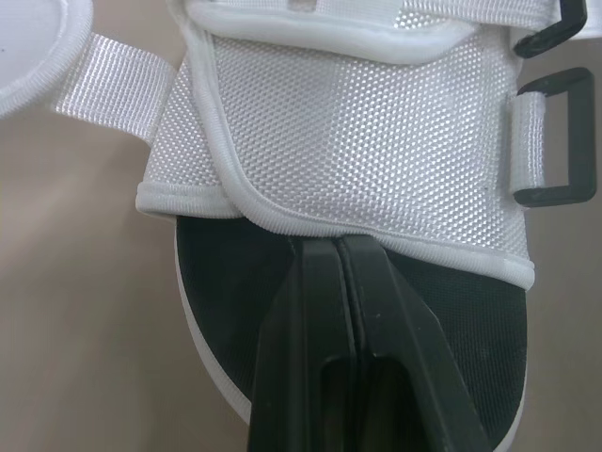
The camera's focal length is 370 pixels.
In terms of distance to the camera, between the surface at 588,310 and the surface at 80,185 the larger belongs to the surface at 80,185.
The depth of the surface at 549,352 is 9.7 centimeters.
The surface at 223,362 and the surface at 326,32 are 8.3 centimeters apart.
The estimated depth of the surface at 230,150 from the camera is 9.5 centimeters.
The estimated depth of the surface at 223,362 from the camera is 8.9 centimeters.
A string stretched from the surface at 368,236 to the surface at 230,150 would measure 4.1 centimeters.
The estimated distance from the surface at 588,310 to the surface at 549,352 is 1.8 centimeters.
